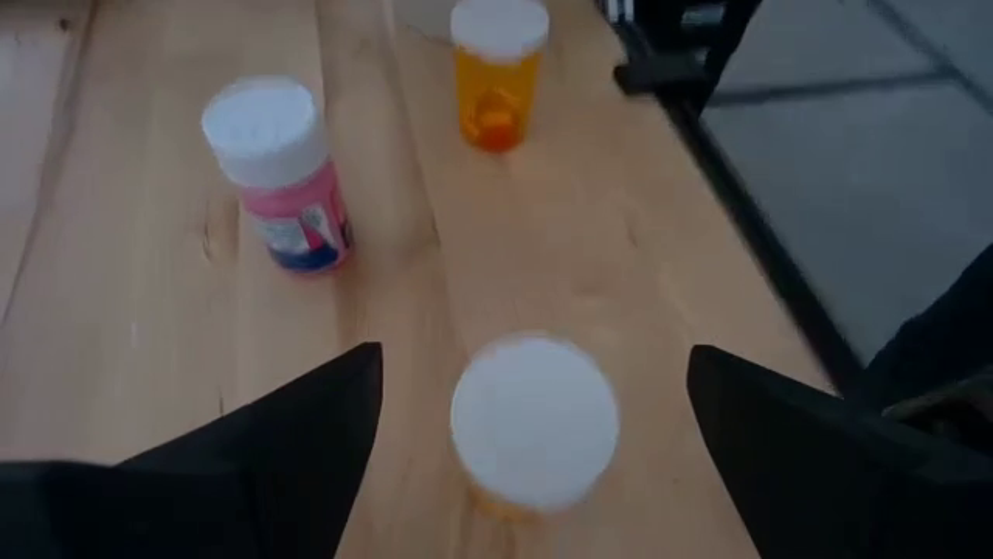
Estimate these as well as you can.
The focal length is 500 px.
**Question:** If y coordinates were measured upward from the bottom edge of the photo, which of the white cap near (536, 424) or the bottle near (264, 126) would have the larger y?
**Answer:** the bottle

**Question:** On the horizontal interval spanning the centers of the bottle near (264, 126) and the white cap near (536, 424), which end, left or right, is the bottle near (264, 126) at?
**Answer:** left

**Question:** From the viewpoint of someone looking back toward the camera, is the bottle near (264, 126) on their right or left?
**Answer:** right

